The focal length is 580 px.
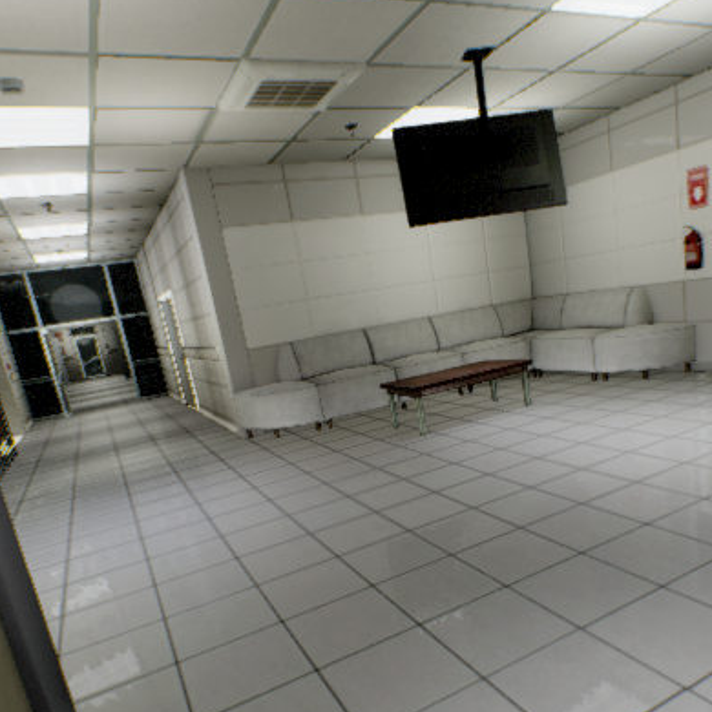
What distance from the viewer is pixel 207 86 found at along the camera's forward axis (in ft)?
16.9

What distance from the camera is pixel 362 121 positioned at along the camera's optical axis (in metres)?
6.61

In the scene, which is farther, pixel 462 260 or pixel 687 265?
pixel 462 260

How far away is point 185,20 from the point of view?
13.4 feet

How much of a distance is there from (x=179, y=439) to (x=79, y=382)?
21711 millimetres

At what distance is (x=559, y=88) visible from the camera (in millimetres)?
6435

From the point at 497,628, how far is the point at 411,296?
21.9ft

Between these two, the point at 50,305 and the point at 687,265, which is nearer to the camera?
the point at 687,265

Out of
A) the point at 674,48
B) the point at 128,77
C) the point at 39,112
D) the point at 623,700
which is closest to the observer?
the point at 623,700

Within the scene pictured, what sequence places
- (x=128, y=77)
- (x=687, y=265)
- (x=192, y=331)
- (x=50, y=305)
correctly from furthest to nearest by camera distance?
(x=50, y=305) > (x=192, y=331) > (x=687, y=265) > (x=128, y=77)

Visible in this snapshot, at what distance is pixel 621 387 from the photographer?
6792 millimetres

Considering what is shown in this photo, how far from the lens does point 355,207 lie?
8357 mm

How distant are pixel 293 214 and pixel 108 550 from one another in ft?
16.5

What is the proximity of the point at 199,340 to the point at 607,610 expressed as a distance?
7859 millimetres

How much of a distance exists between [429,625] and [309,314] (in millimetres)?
5952

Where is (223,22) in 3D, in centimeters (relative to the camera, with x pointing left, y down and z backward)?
(81, -206, -415)

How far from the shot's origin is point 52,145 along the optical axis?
601cm

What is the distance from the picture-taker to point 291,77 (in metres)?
5.03

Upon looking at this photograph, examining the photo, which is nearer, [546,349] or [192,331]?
[546,349]

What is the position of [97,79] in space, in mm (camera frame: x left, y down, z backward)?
(1828, -1932, -4739)

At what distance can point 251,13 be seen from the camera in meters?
4.08

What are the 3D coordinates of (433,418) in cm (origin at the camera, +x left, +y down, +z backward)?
(-94, 78, -687)

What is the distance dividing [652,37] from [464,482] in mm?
4250
